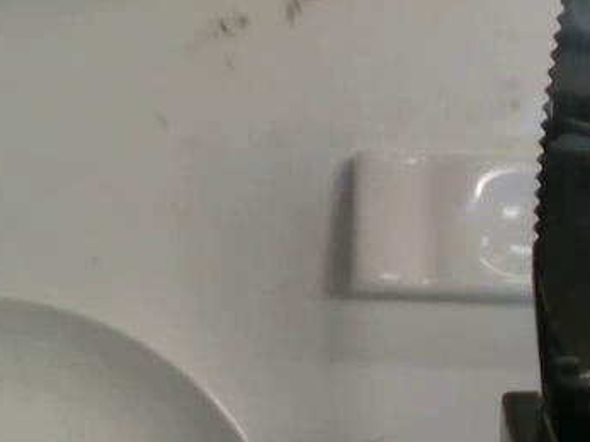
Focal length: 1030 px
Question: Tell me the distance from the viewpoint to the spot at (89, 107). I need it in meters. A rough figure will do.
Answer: 0.33 meters

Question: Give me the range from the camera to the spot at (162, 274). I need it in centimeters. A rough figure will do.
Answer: 33 centimeters

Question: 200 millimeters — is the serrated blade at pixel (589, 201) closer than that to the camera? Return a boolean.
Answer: True

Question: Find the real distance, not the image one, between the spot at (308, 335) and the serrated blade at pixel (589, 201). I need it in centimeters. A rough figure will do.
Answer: 17 centimeters

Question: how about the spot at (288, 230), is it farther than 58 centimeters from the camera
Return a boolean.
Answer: False

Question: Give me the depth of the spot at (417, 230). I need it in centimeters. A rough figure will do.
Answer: 32 centimeters

